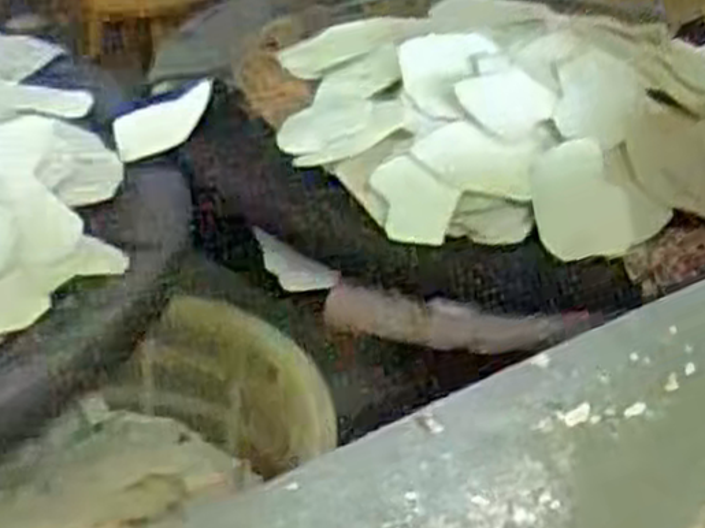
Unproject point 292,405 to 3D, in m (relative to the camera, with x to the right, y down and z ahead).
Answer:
(-0.062, 0.147, 1.132)

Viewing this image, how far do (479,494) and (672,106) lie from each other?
0.847 m

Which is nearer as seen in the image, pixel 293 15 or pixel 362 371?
pixel 362 371

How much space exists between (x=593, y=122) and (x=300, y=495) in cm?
69.0

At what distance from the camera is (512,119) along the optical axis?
3.762 ft

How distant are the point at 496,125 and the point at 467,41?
0.136 metres

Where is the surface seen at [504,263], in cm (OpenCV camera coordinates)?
(15.9, -0.1, 112.4)

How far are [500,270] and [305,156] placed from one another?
0.264 metres

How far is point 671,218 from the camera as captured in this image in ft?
3.705

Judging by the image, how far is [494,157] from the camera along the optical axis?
1.137 m

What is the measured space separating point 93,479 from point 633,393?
60.8cm

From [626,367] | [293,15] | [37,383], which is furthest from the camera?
[293,15]

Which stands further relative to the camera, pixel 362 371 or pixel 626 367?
pixel 362 371

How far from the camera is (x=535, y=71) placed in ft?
3.803

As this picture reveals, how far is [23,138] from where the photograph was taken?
1188 millimetres

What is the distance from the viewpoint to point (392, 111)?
1.193 meters

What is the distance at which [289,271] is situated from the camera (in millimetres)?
1171

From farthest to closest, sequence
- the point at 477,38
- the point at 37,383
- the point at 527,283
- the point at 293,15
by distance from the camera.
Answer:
the point at 293,15 > the point at 477,38 > the point at 527,283 > the point at 37,383

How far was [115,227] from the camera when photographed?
3.820ft

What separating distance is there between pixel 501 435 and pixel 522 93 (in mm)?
648

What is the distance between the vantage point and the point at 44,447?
1.108m

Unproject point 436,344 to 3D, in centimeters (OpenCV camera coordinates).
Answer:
(9.0, 8.6, 116.4)

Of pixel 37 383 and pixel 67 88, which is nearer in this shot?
pixel 37 383
